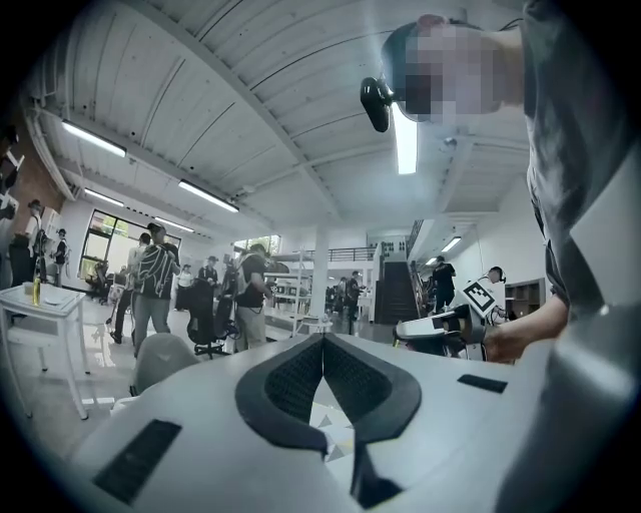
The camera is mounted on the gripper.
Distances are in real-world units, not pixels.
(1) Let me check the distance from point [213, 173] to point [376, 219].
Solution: 3.16 m
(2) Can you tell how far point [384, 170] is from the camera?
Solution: 1.95 m
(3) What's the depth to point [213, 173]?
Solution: 2.11 m
